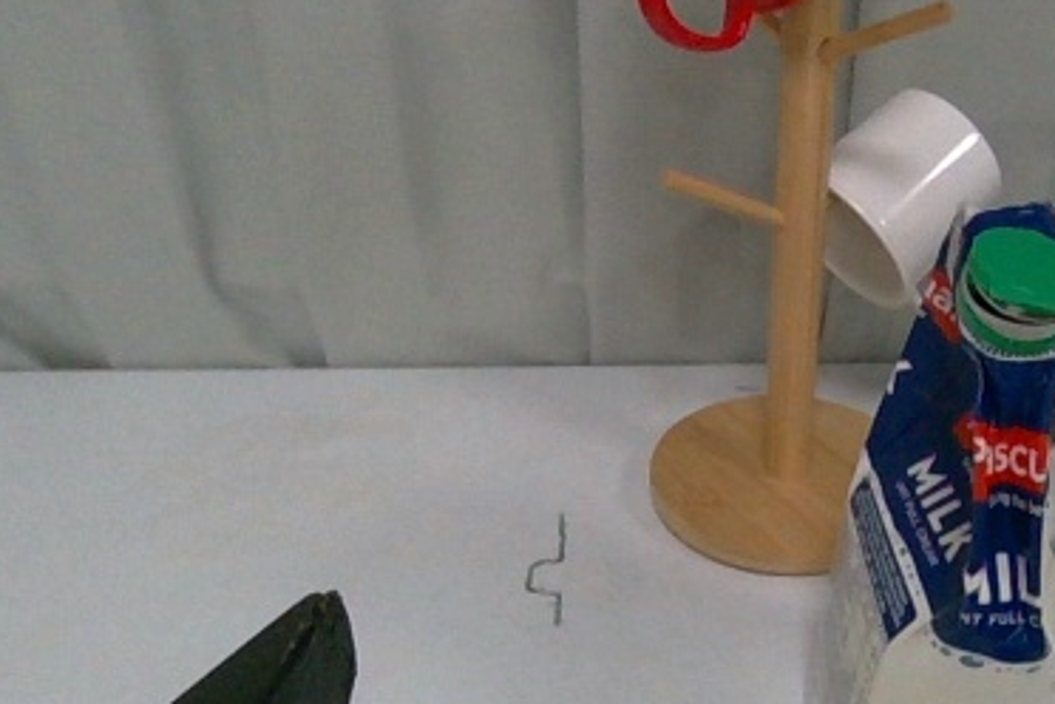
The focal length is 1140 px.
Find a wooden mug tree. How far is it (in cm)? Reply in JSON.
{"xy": [755, 469], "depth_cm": 51.4}
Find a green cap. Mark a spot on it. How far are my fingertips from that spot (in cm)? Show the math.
Where the fingertips would meet: pixel (787, 604), depth ≈ 10.2 cm
Green cap: pixel (1025, 285), depth ≈ 26.6 cm
Forward = object depth − fingertip depth = 26.6 − 10.2 = 16.4 cm
Right of the fingertips ≈ 7.0 cm
Down from the fingertips ≈ -4.0 cm
Total distance = √(forward² + right² + down²) = √(16.4² + 7.0² + (-4.0)²) = 18.3 cm
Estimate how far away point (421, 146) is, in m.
0.522
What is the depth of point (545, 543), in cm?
49.2
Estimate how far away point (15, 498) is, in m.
0.519
